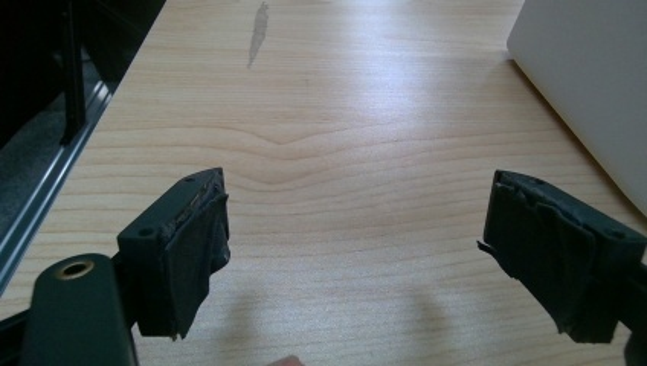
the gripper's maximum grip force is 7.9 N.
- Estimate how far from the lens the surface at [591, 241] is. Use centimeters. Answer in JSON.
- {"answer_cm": 6}
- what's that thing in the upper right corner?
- a plain whitish box-like object
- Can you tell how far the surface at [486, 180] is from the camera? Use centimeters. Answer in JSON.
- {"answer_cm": 15}
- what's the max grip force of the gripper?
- 7.9 N
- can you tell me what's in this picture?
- two dark gripper jaws are held open over a mostly bare, light wood-grain tabletop, with a whitish box-like object at the upper right.
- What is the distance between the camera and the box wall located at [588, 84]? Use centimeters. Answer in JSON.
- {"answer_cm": 17}
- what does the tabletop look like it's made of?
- it looks like light wood or a wood-grain laminate.
